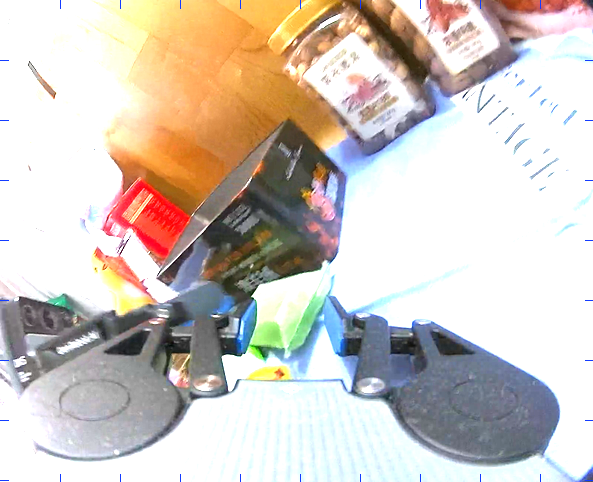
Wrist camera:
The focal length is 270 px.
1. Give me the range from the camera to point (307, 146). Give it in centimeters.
24.2
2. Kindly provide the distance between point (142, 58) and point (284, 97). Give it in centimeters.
21.6
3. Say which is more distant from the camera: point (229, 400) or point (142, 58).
point (142, 58)
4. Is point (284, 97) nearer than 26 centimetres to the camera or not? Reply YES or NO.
NO.
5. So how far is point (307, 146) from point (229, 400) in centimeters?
22.6
